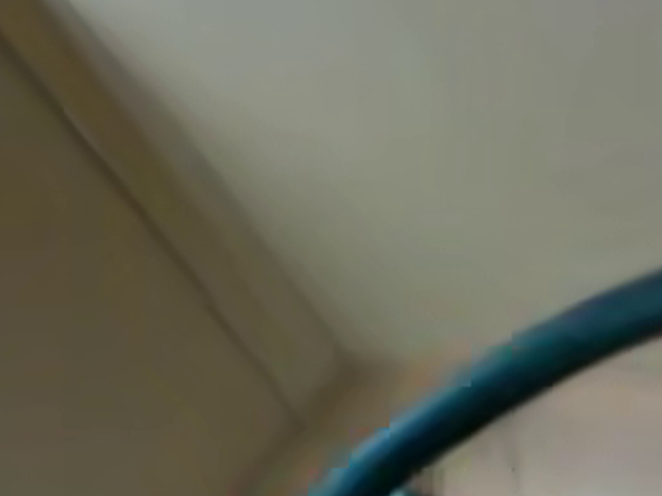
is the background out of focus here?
Yes, it's blurry.
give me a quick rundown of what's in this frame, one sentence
A blurry close view of a large pale surface bordered by a brownish strip on the left, with a teal tube-like piece crossing the lower right.
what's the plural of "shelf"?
Shelves
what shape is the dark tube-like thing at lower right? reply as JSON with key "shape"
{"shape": "curved arc"}
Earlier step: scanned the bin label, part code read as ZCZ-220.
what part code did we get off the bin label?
The part code on the bin label was ZCZ-220.
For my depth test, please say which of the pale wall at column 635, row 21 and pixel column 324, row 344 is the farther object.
pixel column 324, row 344
